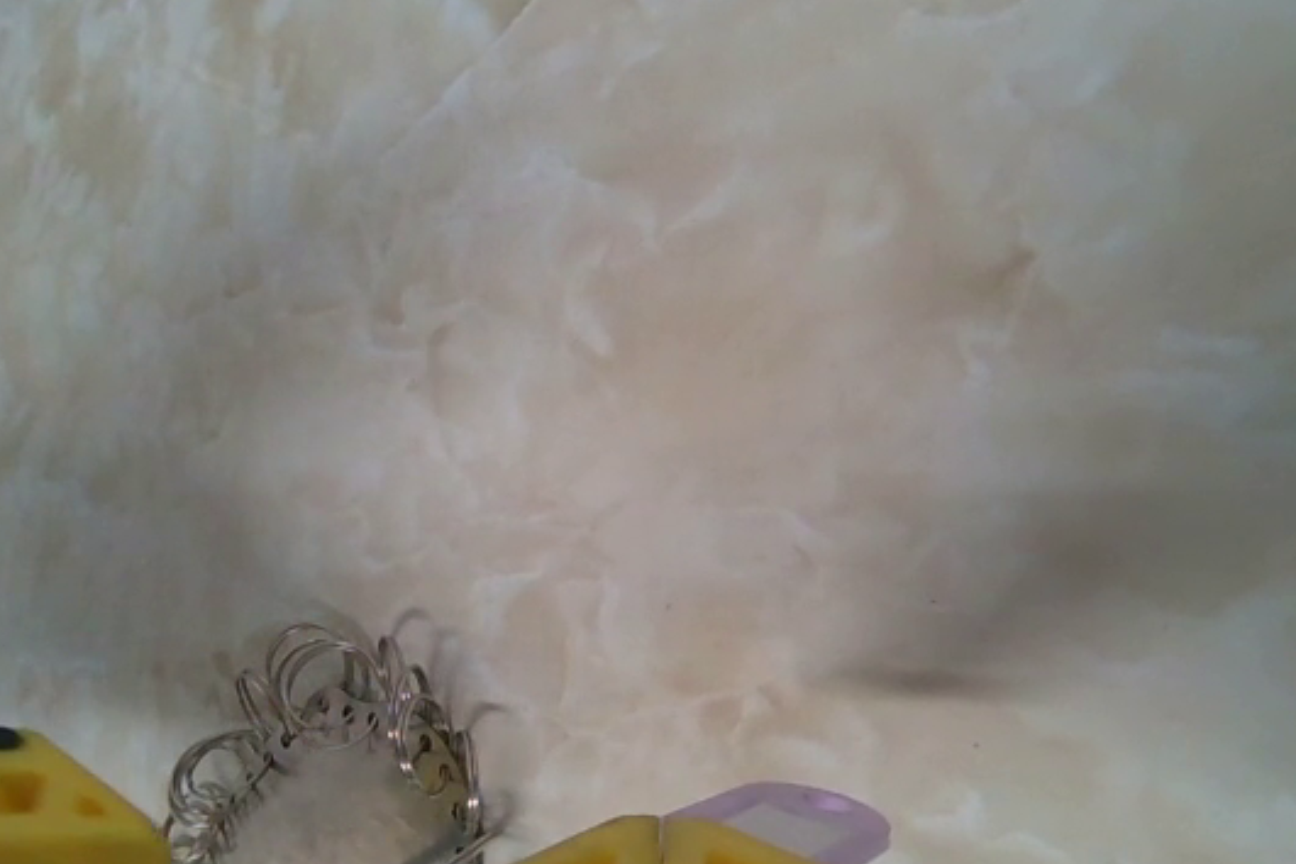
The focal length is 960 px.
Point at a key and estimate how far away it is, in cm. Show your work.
Location: (799, 816)
Edge pixels: (718, 795), (888, 848)
Span in the image = √((888 − 718)² + (848 − 795)²) = 178 px
True span ≈ 3.3 cm
Distance from the camera = focal length × true span / span in the image = 960 × 3.3 / 178 = 17.8 cm
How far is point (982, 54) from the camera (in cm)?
16.2
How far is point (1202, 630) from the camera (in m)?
0.14
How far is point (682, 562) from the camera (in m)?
0.19
